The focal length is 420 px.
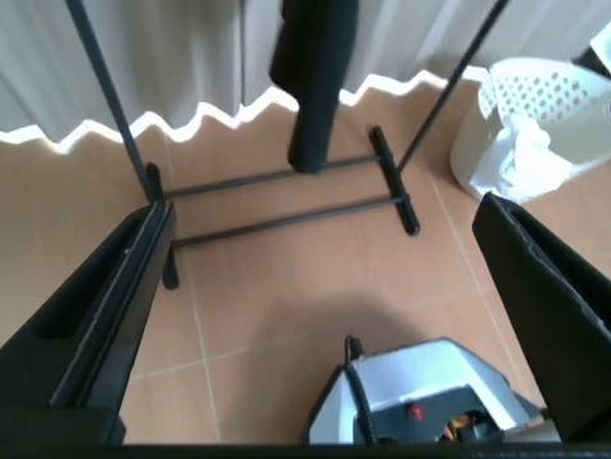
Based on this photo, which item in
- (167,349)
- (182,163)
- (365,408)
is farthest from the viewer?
(182,163)

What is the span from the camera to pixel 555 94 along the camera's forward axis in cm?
135.8

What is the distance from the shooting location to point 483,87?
121.5 cm

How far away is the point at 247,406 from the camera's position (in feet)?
3.524

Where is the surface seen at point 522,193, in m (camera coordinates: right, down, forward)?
(0.584, -0.098, 1.139)

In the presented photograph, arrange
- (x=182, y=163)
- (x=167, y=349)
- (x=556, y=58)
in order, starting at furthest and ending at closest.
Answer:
(x=556, y=58), (x=182, y=163), (x=167, y=349)

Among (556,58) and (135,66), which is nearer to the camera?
(135,66)

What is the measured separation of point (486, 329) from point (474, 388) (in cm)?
34.4

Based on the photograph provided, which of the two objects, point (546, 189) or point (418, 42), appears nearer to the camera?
point (546, 189)

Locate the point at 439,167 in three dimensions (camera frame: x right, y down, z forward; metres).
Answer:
(0.464, -0.215, 1.462)

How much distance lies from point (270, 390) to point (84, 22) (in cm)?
91.5

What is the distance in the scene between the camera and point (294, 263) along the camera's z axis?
49.45 inches

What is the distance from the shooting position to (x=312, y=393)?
3.638 feet

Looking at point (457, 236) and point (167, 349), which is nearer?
point (167, 349)

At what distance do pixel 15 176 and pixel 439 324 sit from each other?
1.361 metres

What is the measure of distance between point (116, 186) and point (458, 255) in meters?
1.099

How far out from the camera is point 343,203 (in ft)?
4.459

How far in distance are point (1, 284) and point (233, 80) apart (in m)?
0.878

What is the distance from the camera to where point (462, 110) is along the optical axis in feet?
5.176

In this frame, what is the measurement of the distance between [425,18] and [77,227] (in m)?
1.247

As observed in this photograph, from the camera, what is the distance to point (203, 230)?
1.261 meters

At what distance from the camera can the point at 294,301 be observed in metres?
1.209

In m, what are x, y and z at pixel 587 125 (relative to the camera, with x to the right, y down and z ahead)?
(0.872, -0.322, 1.310)
